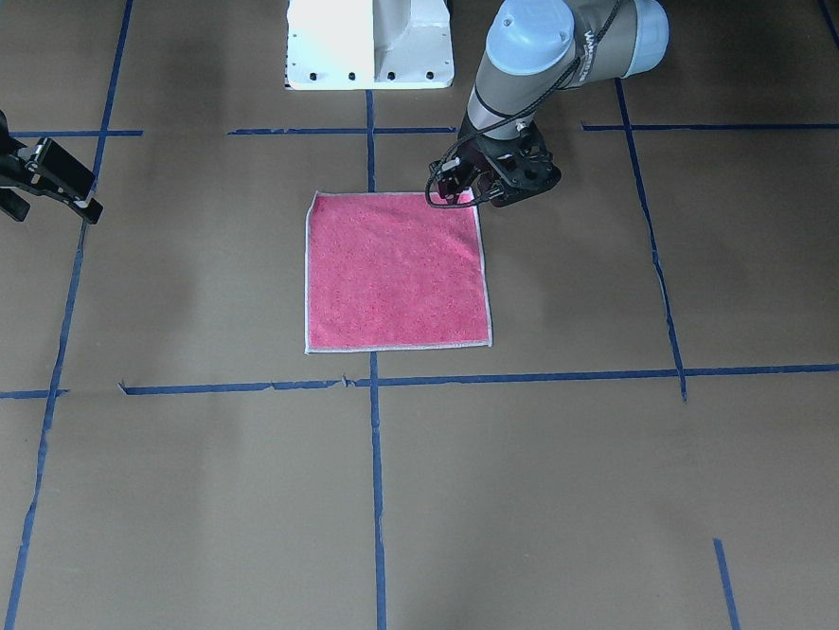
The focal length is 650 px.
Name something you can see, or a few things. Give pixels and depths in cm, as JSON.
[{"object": "pink and grey towel", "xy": [383, 271], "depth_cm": 89.4}]
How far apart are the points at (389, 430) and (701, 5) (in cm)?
91.7
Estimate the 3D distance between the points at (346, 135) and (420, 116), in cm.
12.1
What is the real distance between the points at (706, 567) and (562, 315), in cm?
34.6
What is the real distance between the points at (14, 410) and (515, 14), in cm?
73.7
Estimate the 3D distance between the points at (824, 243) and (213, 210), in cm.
88.3
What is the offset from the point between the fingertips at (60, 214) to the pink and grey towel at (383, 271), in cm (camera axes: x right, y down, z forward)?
31.7, 4.6, 22.8
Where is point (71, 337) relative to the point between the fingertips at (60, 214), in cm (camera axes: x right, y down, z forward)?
-8.3, 13.4, 17.8
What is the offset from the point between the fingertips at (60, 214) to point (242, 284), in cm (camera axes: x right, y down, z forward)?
12.7, 6.5, 21.7
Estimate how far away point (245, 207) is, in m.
0.931
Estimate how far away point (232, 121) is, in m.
0.991
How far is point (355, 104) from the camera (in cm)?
101.3
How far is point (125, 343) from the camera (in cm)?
84.3
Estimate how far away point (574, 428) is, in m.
0.819
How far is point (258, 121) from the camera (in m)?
0.997
